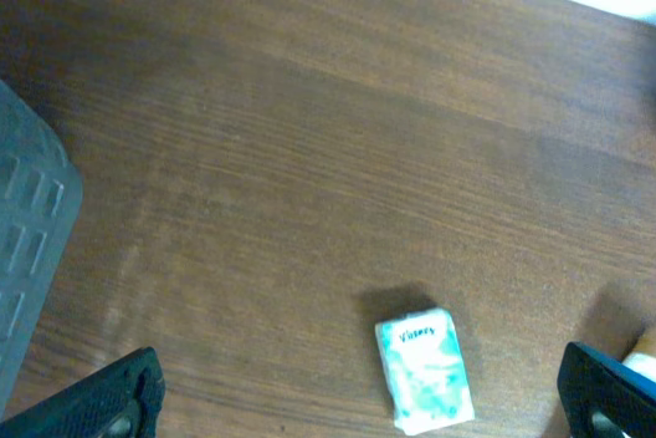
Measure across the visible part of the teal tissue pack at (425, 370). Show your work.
True size ≈ 5.3 cm
Opposite edges: (387, 379), (462, 363)
Size in pixels = sqrt((462 - 387)^2 + (379 - 363)^2) = 77 px
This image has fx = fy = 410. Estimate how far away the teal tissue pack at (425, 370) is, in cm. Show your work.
Depth = focal length * true size / size in pixels = 410 * 5.3 / 77 = 28.2 cm
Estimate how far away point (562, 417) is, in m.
0.31
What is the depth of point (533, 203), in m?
0.34
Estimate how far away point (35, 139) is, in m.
0.22
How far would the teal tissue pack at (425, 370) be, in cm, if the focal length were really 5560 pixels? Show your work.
Depth = focal length * true size / size in pixels = 5560 * 5.3 / 77 = 382.7 cm
